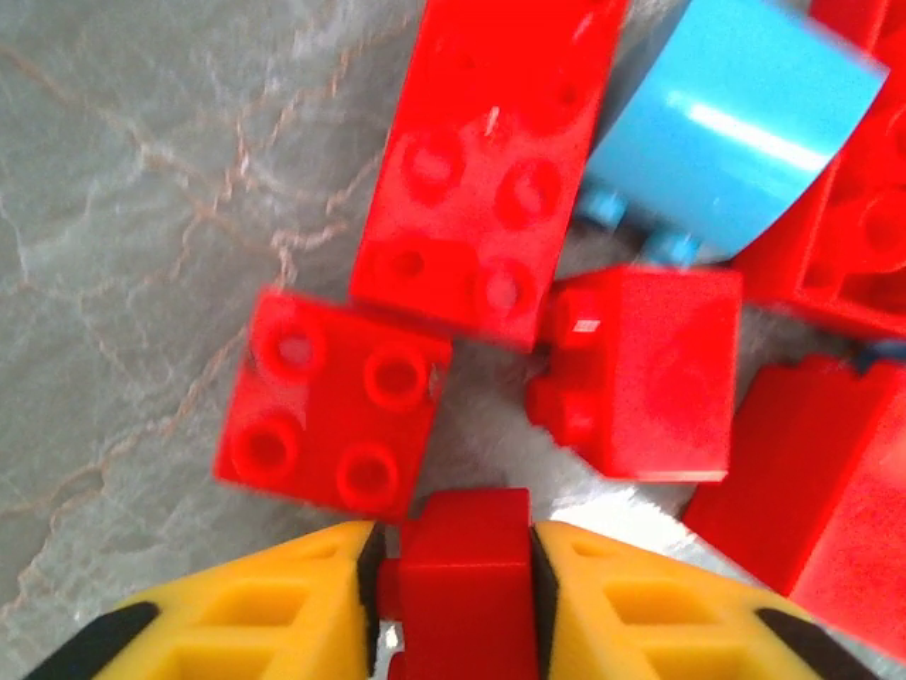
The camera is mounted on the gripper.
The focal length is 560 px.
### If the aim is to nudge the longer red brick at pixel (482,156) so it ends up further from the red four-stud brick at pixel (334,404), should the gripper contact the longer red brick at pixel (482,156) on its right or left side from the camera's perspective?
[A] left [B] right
[A] left

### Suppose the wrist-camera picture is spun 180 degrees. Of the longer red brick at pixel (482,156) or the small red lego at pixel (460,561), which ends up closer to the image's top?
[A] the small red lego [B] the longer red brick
[A] the small red lego

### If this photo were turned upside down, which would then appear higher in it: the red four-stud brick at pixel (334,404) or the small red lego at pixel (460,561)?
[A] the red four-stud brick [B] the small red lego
[B] the small red lego

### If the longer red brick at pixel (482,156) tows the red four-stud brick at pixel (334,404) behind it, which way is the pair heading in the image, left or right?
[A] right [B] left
[A] right

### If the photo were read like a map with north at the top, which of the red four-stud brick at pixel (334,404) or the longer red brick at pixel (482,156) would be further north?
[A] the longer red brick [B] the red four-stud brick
[A] the longer red brick

